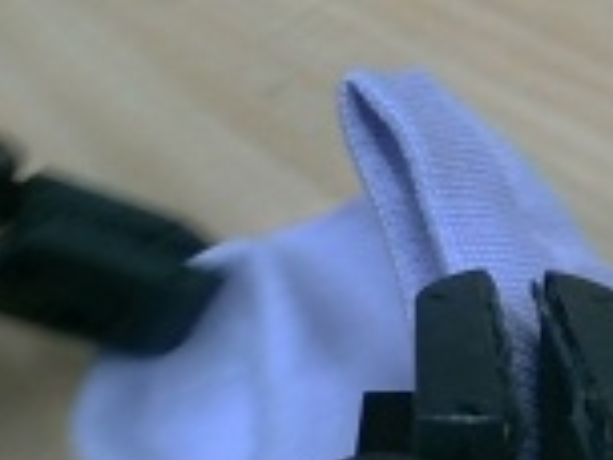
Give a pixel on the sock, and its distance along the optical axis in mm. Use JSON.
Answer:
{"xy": [248, 393], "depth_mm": 179}

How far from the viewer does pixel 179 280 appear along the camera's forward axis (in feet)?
0.612

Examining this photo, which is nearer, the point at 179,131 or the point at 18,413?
the point at 18,413

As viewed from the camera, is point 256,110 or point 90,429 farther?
point 256,110

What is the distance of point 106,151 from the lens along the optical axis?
251 millimetres

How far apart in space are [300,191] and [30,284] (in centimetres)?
6.7

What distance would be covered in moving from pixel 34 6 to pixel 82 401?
0.561 feet

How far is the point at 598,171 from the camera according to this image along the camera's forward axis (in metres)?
0.193

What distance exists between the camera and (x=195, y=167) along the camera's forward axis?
0.235 meters

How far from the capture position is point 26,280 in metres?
0.179

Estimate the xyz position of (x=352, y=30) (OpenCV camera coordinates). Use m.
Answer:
(0.014, -0.057, 0.255)

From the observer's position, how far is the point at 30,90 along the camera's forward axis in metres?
0.282

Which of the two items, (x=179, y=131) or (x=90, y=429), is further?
(x=179, y=131)

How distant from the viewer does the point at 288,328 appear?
183 millimetres

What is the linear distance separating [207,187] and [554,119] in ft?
0.289

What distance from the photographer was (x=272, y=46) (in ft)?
0.858

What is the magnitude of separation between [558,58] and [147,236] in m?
0.112

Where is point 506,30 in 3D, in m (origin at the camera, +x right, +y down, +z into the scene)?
(0.054, -0.054, 0.235)
